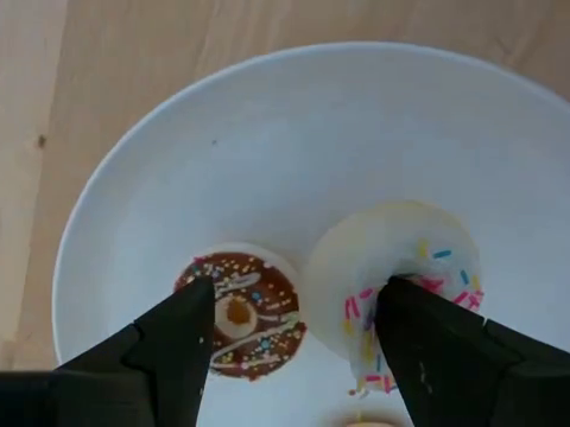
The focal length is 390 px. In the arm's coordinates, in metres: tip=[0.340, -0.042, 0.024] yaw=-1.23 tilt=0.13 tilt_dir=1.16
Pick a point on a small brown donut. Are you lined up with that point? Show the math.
Small brown donut: at (236, 314)
Spot straight below the gripper: (290, 267)
Error right in the picture ≈ -0.016 m
Error up in the picture ≈ -0.016 m
Picture right, in the arm's axes = (cos(yaw), sin(yaw)) = (cos(-1.23), sin(-1.23)) = (0.334, -0.942)
Picture up, in the arm's axes = (-sin(yaw), cos(yaw)) = (0.942, 0.334)
Move = error right · picture right + error up · picture up = -0.016 · (0.334, -0.942) + (-0.016) · (0.942, 0.334) = (-0.020, 0.010) m
New position = tip + move = (0.340, -0.042) + (-0.020, 0.010) = (0.320, -0.032) m
Distance to move = √((-0.020)² + 0.010²) = 0.022 m
Lined up (within 0.02 m)? 0.022 ≥ 0.02, so no
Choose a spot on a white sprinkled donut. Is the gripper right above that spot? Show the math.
White sprinkled donut: at (407, 256)
Spot straight below the gripper: (290, 267)
Error right in the picture ≈ 0.030 m
Error up in the picture ≈ 0.010 m
Picture right, in the arm's axes = (cos(yaw), sin(yaw)) = (cos(-1.23), sin(-1.23)) = (0.334, -0.942)
Picture up, in the arm's axes = (-sin(yaw), cos(yaw)) = (0.942, 0.334)
Move = error right · picture right + error up · picture up = 0.030 · (0.334, -0.942) + 0.010 · (0.942, 0.334) = (0.019, -0.025) m
New position = tip + move = (0.340, -0.042) + (0.019, -0.025) = (0.359, -0.067) m
Distance to move = √(0.019² + (-0.025)²) = 0.031 m
Lined up (within 0.02 m)? 0.031 ≥ 0.02, so no
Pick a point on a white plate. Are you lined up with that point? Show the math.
White plate: at (227, 154)
Spot straight below the gripper: (290, 267)
Error right in the picture ≈ -0.022 m
Error up in the picture ≈ 0.034 m
Picture right, in the arm's axes = (cos(yaw), sin(yaw)) = (cos(-1.23), sin(-1.23)) = (0.334, -0.942)
Picture up, in the arm's axes = (-sin(yaw), cos(yaw)) = (0.942, 0.334)
Move = error right · picture right + error up · picture up = -0.022 · (0.334, -0.942) + 0.034 · (0.942, 0.334) = (0.025, 0.032) m
New position = tip + move = (0.340, -0.042) + (0.025, 0.032) = (0.365, -0.010) m
Distance to move = √(0.025² + 0.032²) = 0.041 m
Lined up (within 0.02 m)? 0.041 ≥ 0.02, so no
